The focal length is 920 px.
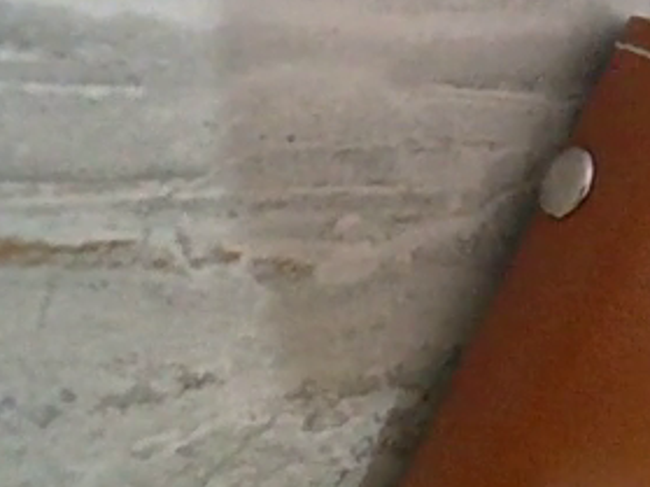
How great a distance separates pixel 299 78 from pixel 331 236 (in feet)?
0.045

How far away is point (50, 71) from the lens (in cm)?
5.9

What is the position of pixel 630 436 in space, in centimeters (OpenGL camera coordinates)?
(2.8, -1.8, -8.2)

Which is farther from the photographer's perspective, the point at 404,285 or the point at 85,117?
the point at 404,285

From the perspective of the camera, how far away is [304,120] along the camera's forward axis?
6.9cm

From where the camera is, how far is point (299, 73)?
0.222 ft

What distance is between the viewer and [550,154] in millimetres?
84

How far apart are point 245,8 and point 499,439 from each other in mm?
45

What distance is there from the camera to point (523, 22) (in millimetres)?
76

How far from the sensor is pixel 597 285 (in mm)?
78

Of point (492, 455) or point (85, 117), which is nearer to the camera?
point (85, 117)

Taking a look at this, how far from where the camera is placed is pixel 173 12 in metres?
0.061

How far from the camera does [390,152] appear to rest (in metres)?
0.075

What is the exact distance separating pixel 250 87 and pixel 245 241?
1.2 centimetres

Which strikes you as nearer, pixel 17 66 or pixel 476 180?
pixel 17 66

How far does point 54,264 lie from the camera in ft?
0.212

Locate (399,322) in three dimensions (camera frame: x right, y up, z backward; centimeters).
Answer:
(0.7, -0.7, -8.3)

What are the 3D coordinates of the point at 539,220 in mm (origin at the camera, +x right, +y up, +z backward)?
(20, 2, -83)

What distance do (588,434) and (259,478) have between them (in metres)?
0.030
